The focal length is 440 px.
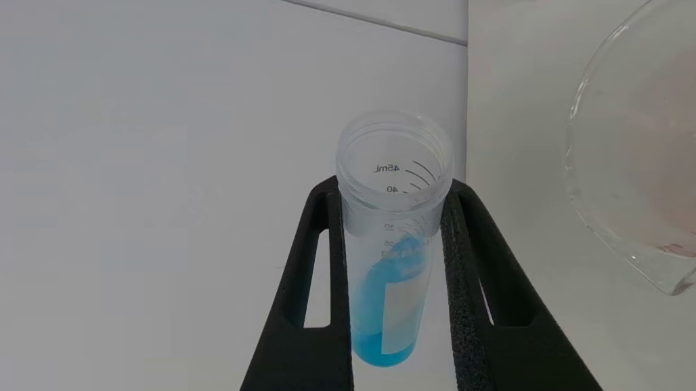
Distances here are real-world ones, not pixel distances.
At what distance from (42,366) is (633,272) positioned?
0.382m

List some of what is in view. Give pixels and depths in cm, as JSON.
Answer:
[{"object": "blue tube", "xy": [391, 239], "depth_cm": 11.9}]

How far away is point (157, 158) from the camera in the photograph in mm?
330

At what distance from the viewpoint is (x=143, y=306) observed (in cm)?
31.2

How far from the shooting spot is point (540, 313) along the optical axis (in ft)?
0.256

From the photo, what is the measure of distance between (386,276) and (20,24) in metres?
0.337

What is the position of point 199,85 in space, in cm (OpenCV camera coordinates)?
(-11.6, -8.6, 34.7)

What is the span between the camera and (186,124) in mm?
340

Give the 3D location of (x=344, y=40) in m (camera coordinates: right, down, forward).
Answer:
(-0.003, -0.138, 0.393)

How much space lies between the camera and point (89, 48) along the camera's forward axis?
32.6 cm

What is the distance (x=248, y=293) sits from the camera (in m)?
0.337

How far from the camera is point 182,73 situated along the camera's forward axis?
0.344 meters

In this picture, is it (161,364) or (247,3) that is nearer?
(161,364)

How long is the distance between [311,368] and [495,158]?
1.105 feet

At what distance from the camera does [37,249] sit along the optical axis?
11.69 inches

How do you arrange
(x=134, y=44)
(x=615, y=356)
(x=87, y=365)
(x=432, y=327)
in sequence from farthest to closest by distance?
(x=432, y=327) > (x=134, y=44) > (x=87, y=365) > (x=615, y=356)

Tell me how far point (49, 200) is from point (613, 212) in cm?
33.6
